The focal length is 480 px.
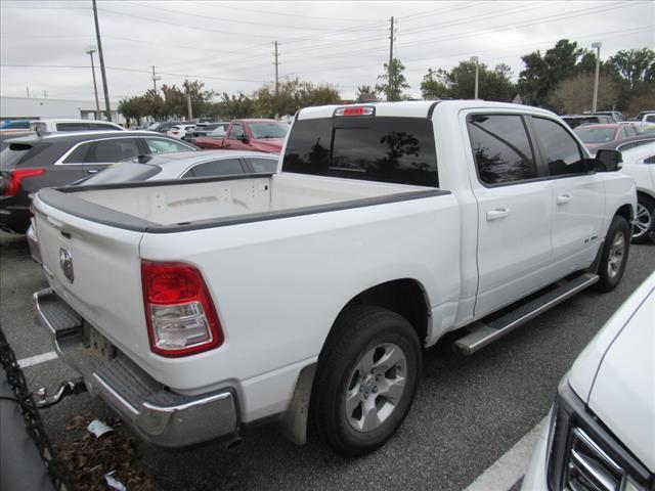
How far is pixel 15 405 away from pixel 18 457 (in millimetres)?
311

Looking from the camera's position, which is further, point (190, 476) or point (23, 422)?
point (190, 476)

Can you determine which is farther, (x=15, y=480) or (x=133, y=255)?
(x=133, y=255)

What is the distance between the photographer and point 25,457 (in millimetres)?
1594

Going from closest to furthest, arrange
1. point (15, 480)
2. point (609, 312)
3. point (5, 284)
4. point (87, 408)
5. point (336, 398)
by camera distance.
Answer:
point (15, 480), point (336, 398), point (87, 408), point (609, 312), point (5, 284)

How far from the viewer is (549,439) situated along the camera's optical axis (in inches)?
61.9

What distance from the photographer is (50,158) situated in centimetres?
723

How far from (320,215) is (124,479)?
5.57 ft

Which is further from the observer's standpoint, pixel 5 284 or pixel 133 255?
pixel 5 284

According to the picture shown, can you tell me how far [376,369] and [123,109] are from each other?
260ft

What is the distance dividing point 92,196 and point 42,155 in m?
4.61

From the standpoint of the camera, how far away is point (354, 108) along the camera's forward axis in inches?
143

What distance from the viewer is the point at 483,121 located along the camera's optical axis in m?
3.38

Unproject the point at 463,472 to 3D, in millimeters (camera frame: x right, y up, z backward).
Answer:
(735, -1229, -2621)

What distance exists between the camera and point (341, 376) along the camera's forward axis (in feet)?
7.93

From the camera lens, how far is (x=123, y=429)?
294 centimetres

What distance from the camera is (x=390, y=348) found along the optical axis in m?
2.71

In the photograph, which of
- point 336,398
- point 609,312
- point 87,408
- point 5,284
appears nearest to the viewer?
point 336,398

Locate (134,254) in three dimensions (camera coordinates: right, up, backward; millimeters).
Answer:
(-762, -34, -1908)

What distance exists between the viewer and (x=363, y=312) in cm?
258

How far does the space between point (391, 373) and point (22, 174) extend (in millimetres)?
6443

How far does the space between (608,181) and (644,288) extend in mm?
3292

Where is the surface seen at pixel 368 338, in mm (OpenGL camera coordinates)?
(214, -478, -2494)
